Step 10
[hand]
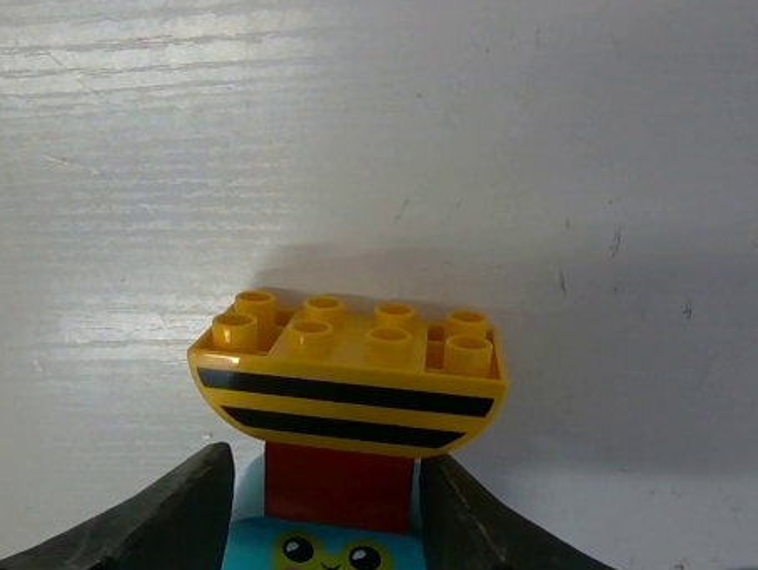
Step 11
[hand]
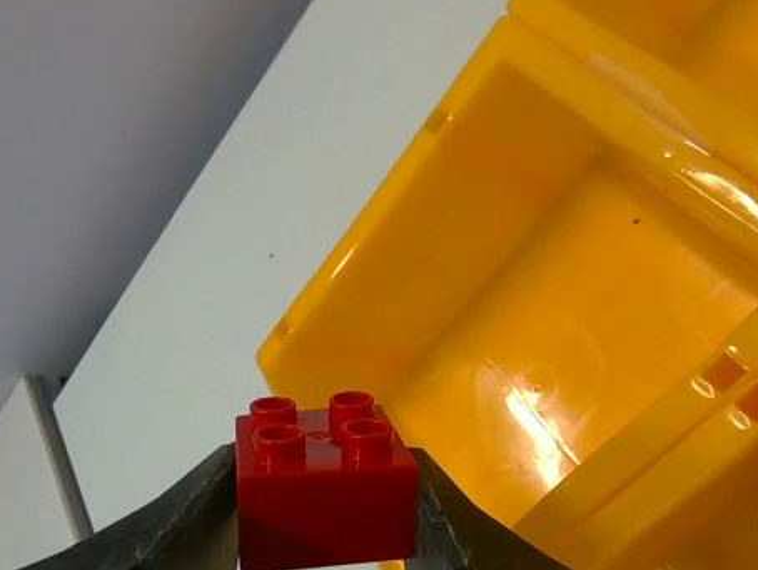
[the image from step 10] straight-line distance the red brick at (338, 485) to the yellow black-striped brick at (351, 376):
1.1 inches
